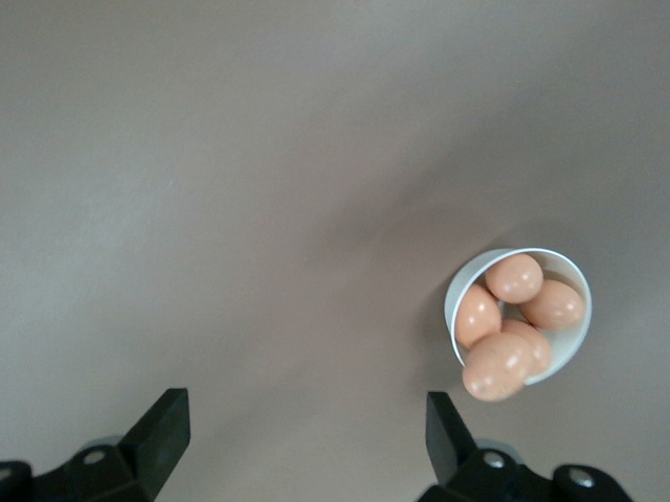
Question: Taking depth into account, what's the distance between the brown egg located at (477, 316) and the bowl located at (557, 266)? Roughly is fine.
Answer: Approx. 8 centimetres

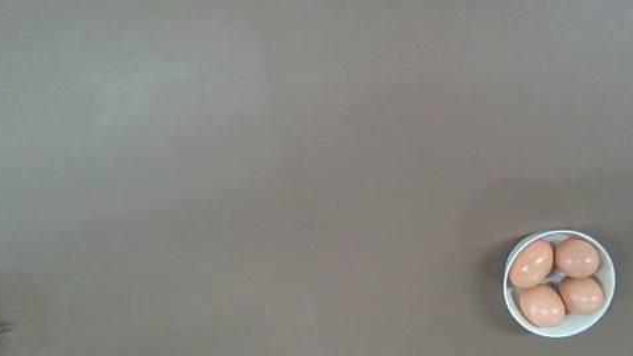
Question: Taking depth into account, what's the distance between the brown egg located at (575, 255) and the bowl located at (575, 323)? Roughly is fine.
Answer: Approx. 8 centimetres

